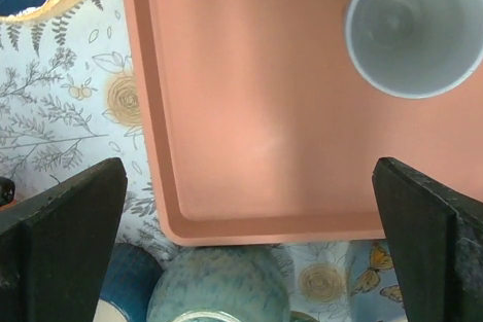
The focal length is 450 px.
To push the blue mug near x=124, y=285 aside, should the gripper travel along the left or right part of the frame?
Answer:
left
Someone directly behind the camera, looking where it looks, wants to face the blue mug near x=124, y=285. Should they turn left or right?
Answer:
left
